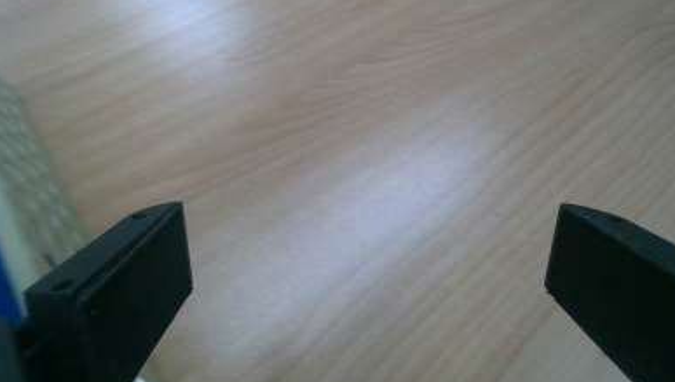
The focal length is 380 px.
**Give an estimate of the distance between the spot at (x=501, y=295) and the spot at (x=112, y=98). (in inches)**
About 9.8 inches

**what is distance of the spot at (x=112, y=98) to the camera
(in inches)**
About 9.1 inches

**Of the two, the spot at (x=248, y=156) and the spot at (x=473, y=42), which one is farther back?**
The spot at (x=473, y=42)

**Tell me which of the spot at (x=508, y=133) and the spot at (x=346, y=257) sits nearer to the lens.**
The spot at (x=346, y=257)

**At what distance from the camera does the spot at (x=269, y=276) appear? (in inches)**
About 7.2 inches

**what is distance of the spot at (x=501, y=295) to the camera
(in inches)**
About 7.2 inches

